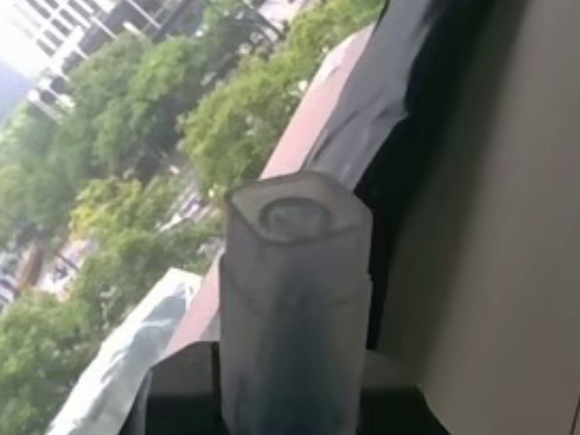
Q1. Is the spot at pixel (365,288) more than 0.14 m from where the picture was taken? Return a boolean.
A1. false

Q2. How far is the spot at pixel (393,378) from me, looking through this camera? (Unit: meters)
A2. about 0.081 m

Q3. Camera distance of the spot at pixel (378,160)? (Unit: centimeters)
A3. about 45.9 cm

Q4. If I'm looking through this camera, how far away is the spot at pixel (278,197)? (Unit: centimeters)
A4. about 7.0 cm

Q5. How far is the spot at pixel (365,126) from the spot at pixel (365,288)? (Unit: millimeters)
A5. about 444 mm

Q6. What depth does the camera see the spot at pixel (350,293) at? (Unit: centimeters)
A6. about 6.8 cm

